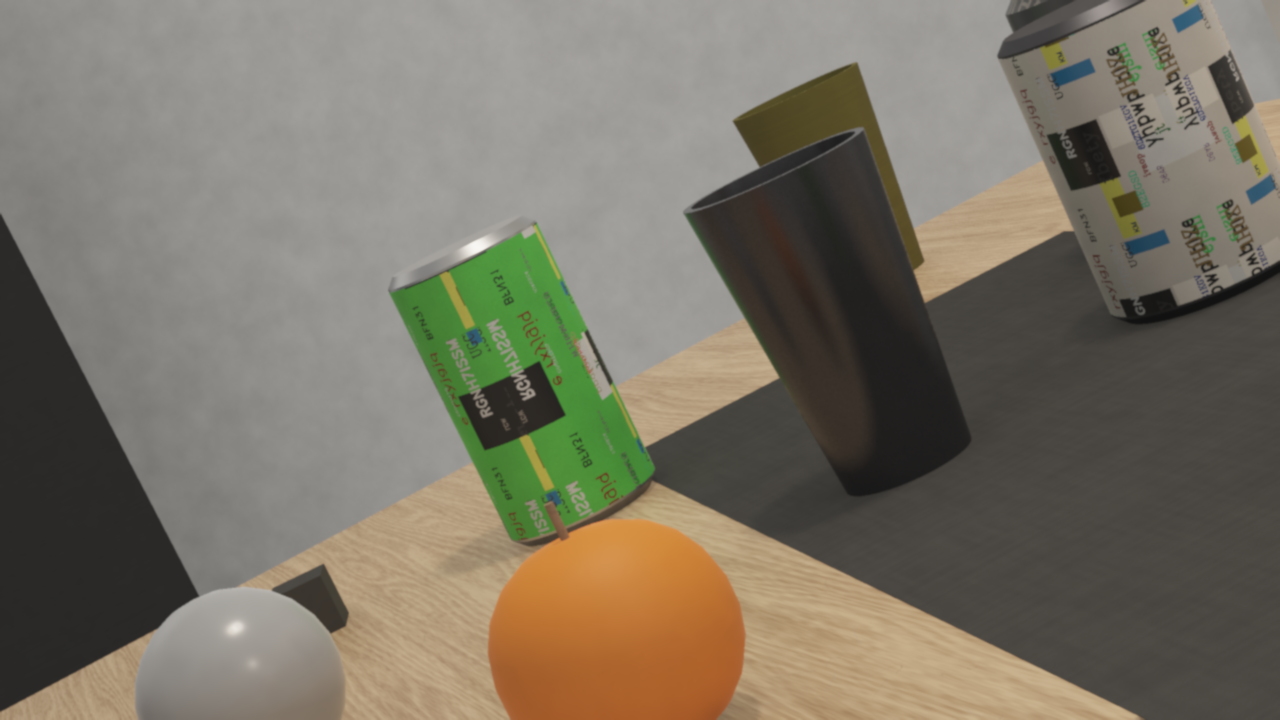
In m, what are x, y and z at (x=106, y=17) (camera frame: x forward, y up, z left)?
(3.298, 0.530, 0.825)

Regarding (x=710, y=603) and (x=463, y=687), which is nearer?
(x=710, y=603)

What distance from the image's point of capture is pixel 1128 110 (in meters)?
0.717

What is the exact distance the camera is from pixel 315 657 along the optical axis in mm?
668

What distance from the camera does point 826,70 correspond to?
125.88 inches

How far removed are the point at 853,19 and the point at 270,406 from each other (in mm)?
1100

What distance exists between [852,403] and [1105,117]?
13.5cm

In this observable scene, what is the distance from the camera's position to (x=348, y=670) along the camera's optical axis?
0.803 m

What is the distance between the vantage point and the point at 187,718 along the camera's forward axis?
0.653m

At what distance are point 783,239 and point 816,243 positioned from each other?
1.0 cm

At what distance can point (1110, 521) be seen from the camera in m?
0.561

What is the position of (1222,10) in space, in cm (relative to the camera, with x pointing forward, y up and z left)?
(311.9, 51.1, -85.2)

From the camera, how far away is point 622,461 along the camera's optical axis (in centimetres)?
85.2

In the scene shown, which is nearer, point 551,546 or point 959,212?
point 551,546

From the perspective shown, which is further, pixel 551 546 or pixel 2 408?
pixel 2 408

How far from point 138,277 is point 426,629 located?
2.677m

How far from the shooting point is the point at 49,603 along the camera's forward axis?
3034 mm
